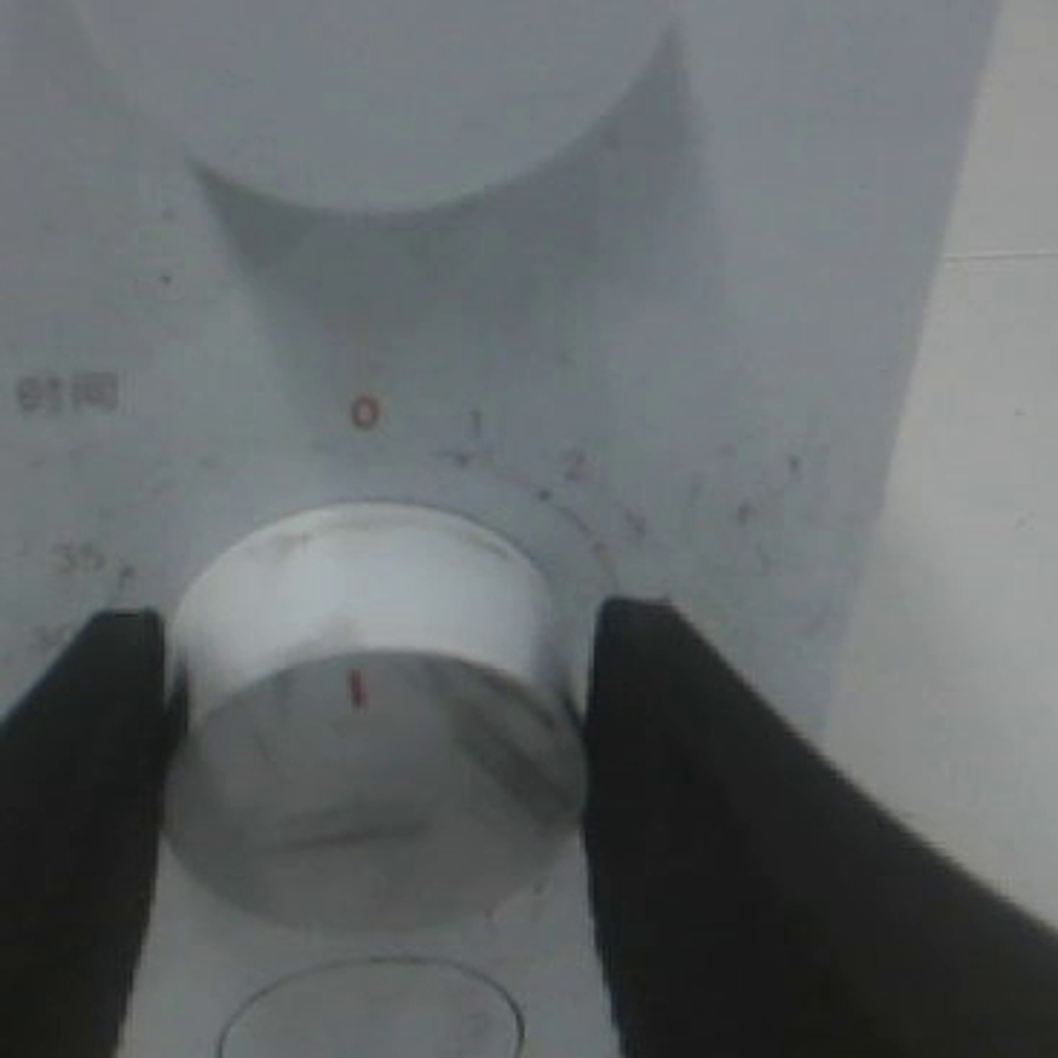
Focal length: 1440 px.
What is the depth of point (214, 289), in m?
0.114
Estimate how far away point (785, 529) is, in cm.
13.1
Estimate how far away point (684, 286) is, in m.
0.116
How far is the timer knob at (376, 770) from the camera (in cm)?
12.6
